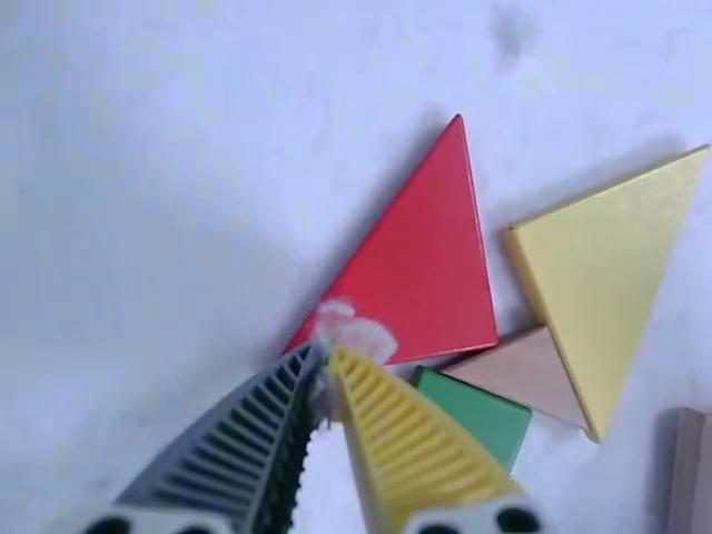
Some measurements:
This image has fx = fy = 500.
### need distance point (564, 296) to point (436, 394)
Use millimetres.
46 mm

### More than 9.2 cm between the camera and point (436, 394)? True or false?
true

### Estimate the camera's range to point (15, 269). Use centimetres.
14.0 cm

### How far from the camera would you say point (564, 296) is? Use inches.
5.6 in

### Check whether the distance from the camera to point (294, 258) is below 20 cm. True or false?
true

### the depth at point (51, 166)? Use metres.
0.142 m

